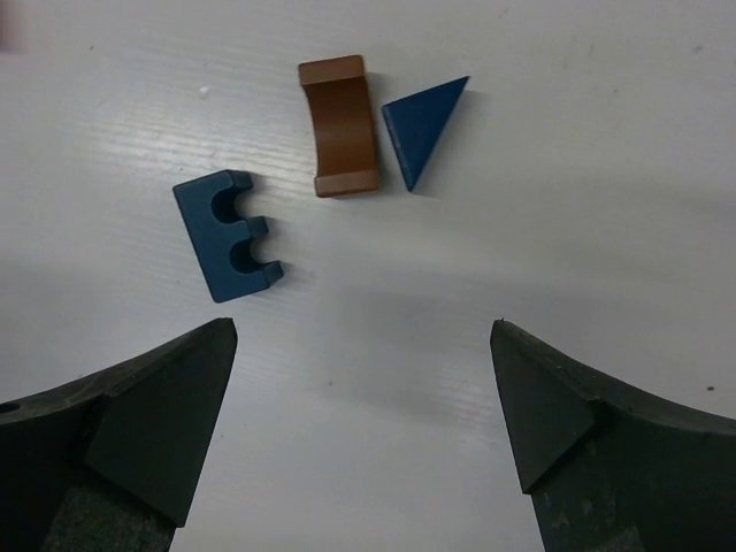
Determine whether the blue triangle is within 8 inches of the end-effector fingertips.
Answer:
Yes.
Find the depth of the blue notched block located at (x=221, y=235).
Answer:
Depth: 8.3 inches.
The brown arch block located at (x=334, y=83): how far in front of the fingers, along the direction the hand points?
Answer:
4.4 inches ahead.
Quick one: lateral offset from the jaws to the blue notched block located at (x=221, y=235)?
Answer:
Roughly 2.7 inches to the left.
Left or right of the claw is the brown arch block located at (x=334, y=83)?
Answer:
Should be left.
